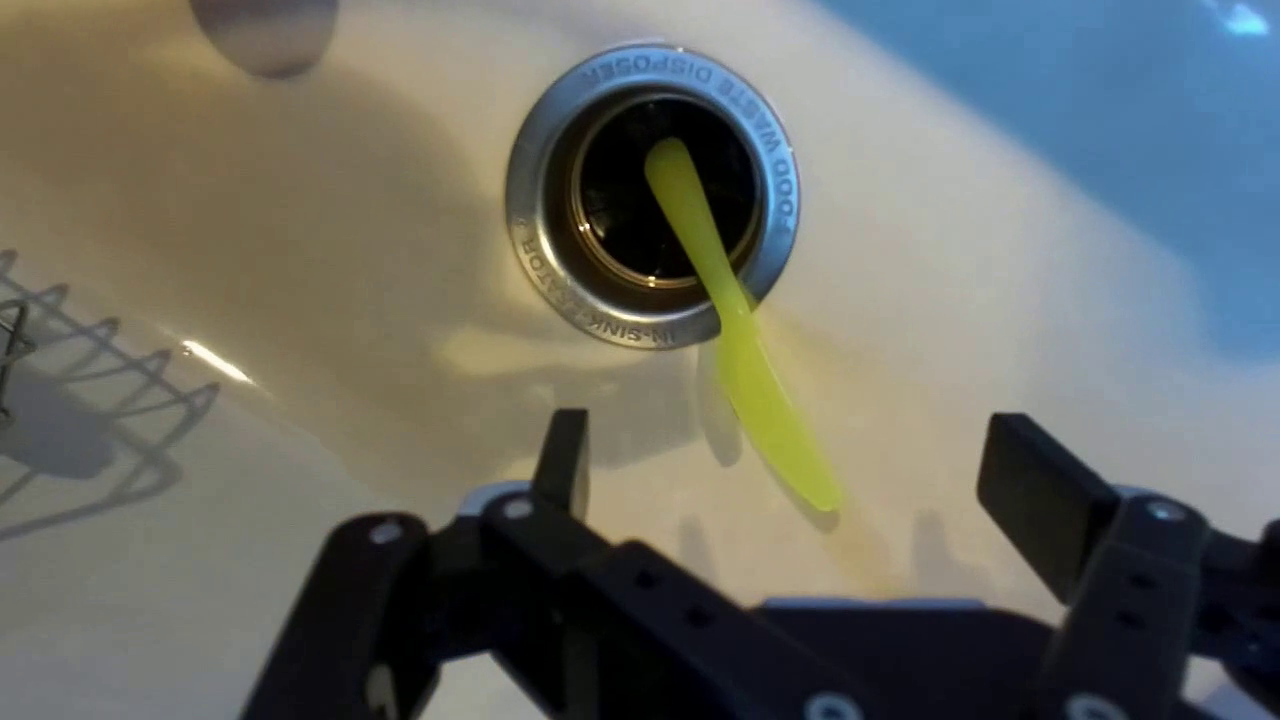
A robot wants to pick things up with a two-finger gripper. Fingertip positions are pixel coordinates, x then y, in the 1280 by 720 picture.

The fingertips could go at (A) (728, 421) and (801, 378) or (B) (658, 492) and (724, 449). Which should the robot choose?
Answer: A

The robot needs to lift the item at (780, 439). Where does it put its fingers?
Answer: [[707, 406], [802, 354]]

